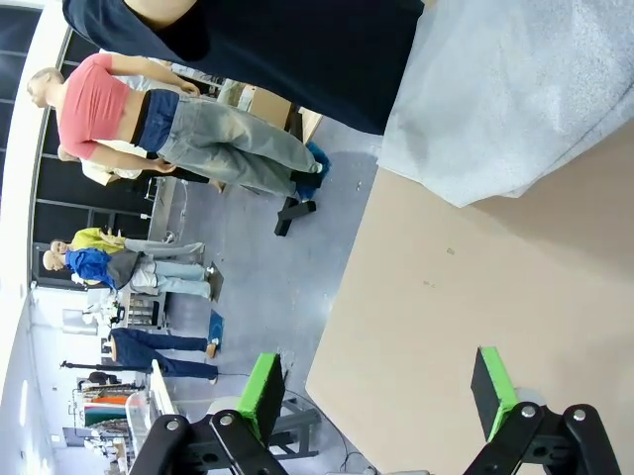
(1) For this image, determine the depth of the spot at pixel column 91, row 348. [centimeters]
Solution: About 528.4 centimeters
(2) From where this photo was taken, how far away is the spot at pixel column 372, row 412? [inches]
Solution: About 20.7 inches
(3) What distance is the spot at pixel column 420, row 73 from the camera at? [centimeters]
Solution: About 50.8 centimeters
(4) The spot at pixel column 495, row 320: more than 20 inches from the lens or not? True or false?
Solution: False
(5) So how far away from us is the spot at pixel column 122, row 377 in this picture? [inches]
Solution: About 179.0 inches
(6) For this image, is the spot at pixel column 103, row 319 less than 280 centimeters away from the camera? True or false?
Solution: False
